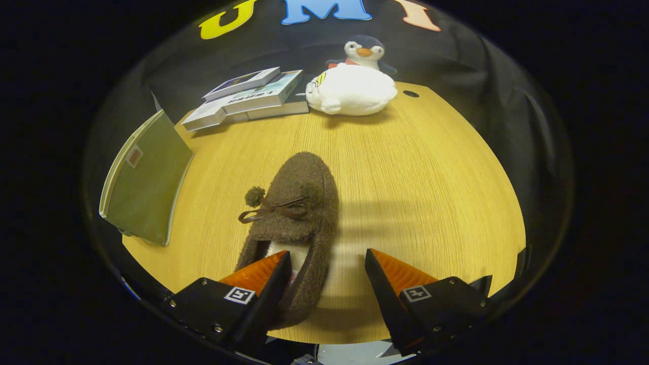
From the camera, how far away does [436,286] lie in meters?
0.066

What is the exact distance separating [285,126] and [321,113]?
88 millimetres

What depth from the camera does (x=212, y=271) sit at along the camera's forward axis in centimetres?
18.0

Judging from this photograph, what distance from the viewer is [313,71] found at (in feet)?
1.723

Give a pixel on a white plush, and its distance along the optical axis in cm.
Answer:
[352, 91], 25.9 cm

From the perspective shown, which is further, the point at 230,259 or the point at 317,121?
the point at 317,121

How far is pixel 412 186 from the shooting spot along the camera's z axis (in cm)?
23.1

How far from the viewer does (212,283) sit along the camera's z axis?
66mm

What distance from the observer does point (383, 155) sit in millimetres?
265

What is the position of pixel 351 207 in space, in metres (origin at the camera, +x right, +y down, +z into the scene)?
(0.030, 0.028, 0.221)

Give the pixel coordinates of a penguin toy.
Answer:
[364, 50]

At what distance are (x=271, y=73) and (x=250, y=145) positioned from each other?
0.295 metres

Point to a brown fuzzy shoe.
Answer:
(299, 213)

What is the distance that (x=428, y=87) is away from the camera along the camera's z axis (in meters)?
0.450

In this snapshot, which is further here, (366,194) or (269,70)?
(269,70)

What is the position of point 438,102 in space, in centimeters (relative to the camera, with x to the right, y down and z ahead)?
(34.7, -31.7, 37.2)

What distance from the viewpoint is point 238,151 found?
30.4cm

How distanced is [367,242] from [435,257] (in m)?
0.101

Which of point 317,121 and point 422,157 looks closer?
point 422,157

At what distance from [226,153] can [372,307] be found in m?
0.406
